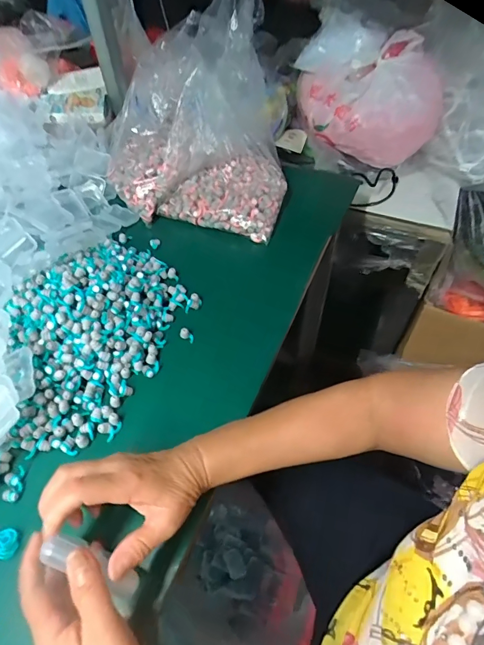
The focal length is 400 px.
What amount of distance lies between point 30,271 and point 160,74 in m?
0.374

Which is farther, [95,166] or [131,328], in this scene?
[95,166]

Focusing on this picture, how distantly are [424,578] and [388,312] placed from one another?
30.09 inches

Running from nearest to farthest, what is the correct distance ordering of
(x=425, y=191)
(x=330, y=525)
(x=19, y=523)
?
(x=19, y=523) → (x=330, y=525) → (x=425, y=191)

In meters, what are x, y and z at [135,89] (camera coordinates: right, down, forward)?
(-0.163, -0.355, 0.609)

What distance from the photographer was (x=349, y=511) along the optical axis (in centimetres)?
56.2

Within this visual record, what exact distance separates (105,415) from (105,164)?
443 mm

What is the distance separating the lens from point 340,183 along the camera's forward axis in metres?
0.725

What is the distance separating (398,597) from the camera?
295 mm

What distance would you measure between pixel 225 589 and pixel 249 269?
64.9 cm

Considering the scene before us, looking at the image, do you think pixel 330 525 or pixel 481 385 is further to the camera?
pixel 330 525

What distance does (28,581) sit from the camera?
11.20 inches

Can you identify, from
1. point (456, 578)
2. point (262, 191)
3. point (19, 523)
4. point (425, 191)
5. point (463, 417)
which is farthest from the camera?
point (425, 191)

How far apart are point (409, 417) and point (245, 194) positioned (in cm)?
40.1

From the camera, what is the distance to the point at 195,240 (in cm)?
64.8

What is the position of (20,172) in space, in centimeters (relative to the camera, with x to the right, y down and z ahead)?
(-34.7, -23.5, 62.6)

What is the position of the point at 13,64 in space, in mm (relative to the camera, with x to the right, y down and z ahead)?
(-401, -452, 698)

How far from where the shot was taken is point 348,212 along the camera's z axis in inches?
30.00

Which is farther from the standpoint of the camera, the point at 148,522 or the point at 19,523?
the point at 19,523

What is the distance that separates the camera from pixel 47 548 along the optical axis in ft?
0.932

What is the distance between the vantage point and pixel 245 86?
559 millimetres

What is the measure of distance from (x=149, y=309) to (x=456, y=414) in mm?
348

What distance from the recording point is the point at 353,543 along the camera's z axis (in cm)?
55.0
